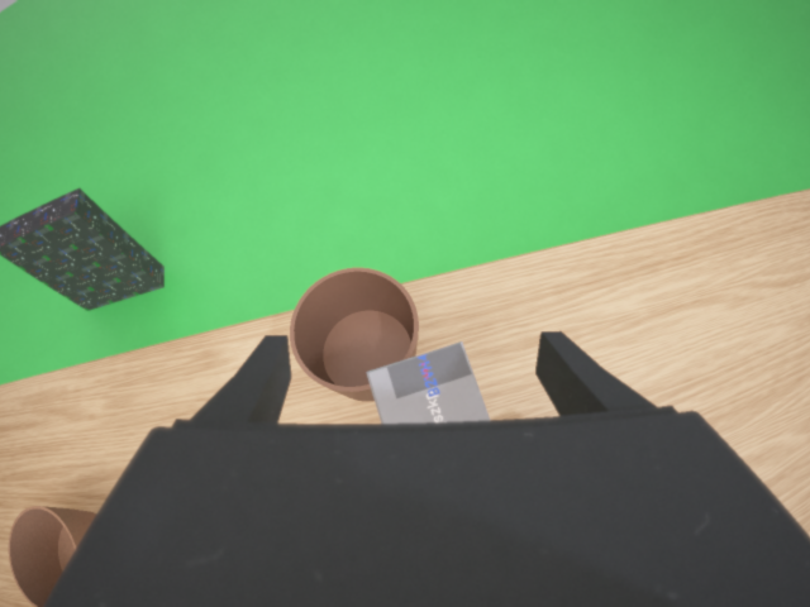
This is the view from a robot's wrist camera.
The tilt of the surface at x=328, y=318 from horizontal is 85°.
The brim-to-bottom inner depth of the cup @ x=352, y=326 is 46 millimeters.
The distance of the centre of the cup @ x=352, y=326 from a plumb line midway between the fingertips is 57 millimeters.
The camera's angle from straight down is 22°.
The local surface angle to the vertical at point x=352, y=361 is 90°.
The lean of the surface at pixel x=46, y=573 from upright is 3°.
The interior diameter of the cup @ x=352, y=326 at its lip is 61 millimeters.
